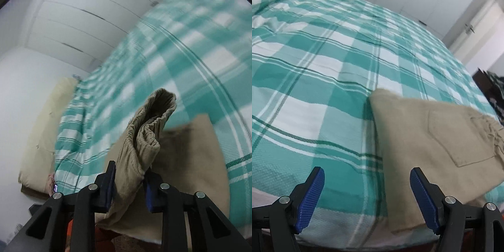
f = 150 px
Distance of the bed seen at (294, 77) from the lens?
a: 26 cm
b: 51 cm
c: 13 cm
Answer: a: 26 cm
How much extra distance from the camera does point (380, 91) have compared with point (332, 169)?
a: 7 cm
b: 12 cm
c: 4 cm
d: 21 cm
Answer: b: 12 cm
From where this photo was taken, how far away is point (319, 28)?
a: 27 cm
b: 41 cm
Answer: b: 41 cm
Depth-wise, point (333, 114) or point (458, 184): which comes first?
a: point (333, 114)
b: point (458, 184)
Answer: b: point (458, 184)
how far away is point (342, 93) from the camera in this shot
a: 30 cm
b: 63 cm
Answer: a: 30 cm
